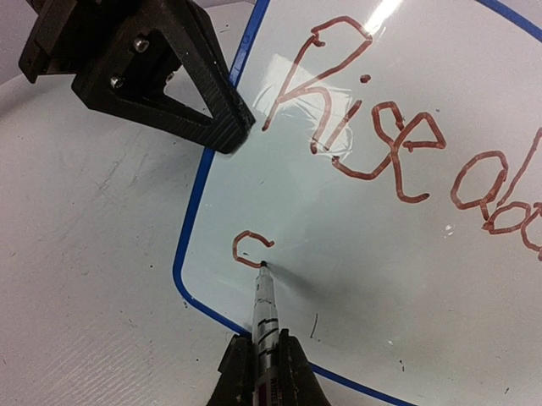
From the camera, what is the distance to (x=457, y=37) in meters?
0.091

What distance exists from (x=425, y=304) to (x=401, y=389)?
0.061 metres

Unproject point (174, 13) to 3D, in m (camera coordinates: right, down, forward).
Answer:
(-0.038, -0.080, 0.101)

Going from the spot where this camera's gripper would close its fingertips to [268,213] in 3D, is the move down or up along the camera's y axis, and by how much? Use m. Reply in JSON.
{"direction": "up", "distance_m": 0.047}

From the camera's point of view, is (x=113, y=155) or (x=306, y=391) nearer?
(x=306, y=391)

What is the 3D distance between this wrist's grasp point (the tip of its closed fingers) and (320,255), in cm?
5.2

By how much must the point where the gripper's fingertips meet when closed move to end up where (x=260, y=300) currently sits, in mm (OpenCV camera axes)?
(-4, -12, 19)

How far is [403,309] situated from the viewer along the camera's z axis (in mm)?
124

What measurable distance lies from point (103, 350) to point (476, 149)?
0.243 m

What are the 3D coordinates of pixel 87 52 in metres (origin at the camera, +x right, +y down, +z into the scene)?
(-0.082, -0.070, 0.106)

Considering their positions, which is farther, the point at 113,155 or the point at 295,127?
the point at 113,155

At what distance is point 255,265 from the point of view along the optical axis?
5.69 inches

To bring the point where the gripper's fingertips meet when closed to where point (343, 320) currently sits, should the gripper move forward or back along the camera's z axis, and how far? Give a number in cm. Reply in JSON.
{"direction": "forward", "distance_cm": 4.2}

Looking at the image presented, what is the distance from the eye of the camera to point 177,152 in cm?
27.7

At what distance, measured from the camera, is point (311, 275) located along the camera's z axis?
0.445 ft

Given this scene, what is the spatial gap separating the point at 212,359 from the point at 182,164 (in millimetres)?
176

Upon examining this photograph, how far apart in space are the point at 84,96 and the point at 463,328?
220 mm

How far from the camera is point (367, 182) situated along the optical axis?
118mm

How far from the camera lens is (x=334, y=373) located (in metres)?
0.145

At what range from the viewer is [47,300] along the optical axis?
0.570ft

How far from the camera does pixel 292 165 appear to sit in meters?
0.127

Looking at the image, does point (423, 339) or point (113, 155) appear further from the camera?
point (113, 155)

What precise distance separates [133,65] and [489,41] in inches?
6.25

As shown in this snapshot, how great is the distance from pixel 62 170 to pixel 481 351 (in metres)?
0.369

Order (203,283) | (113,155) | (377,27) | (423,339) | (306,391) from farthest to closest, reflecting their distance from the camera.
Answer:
(113,155), (203,283), (423,339), (377,27), (306,391)

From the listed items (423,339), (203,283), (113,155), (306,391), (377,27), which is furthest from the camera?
(113,155)

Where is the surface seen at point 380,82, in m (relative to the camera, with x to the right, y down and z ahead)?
(0.047, -0.050, 0.107)
